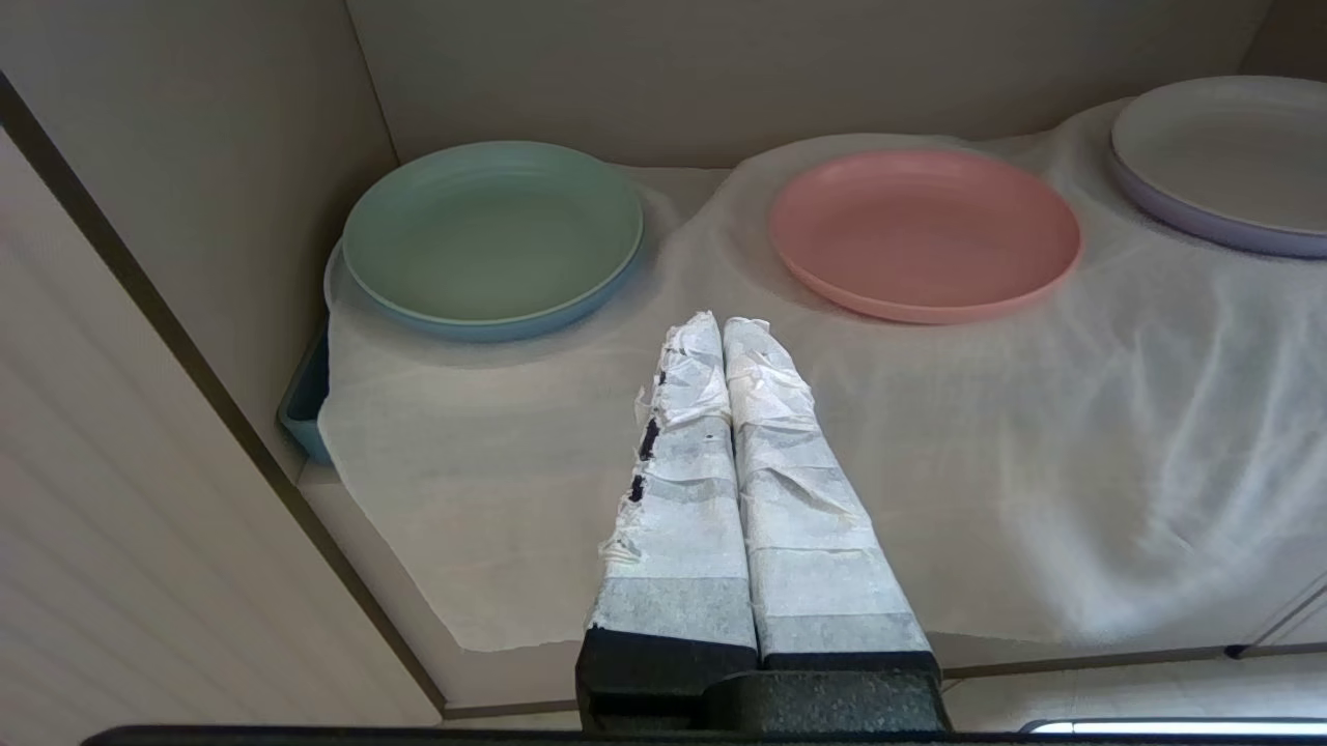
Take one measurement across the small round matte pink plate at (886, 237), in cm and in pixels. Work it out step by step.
Real span ≈ 19.9 cm
Edges: (771, 237), (1079, 237)
Apparent span = 1079 − 771 = 308 px
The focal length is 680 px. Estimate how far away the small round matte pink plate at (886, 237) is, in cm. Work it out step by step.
Distance from the camera = focal length × real span ÷ apparent span = 680 × 19.9 ÷ 308 = 43.9 cm
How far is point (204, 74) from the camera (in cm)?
35.8
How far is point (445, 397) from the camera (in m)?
0.388
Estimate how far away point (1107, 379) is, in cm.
40.8
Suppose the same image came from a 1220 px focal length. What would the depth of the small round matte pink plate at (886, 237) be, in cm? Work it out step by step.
Distance from the camera = focal length × real span ÷ apparent span = 1220 × 19.9 ÷ 308 = 78.8 cm
